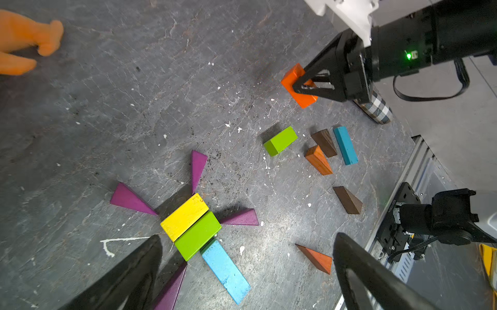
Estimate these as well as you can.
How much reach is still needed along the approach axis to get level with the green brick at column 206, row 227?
10.9 cm.
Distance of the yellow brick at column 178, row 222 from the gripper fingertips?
17.3 cm.
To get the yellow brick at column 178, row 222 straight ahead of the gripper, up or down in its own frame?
Down.
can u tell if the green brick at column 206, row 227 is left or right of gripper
Left.
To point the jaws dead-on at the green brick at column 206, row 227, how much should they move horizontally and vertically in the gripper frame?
5.8 cm left / 11.6 cm down.
